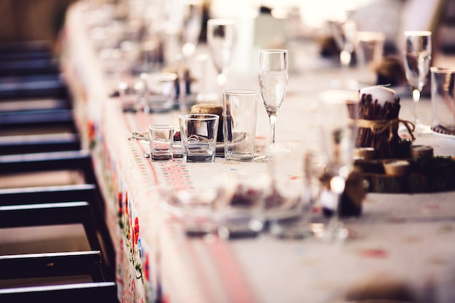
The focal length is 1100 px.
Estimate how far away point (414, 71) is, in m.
2.22
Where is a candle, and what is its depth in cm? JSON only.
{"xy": [379, 94], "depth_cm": 186.4}
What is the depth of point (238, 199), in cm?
157.4
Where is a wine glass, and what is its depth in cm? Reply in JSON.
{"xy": [336, 152], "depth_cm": 156.7}
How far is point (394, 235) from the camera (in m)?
1.58
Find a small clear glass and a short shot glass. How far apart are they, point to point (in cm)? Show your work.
Small clear glass: pixel (199, 136), depth ~ 192.4 cm
Short shot glass: pixel (161, 142), depth ~ 194.6 cm
Difference across the image ~ 6.8 cm
Depth difference = 194.6 - 192.4 = 2.2 cm
Distance = sqrt(difference across the image**2 + depth difference**2) = sqrt(6.8**2 + 2.2**2) = 7.1 cm
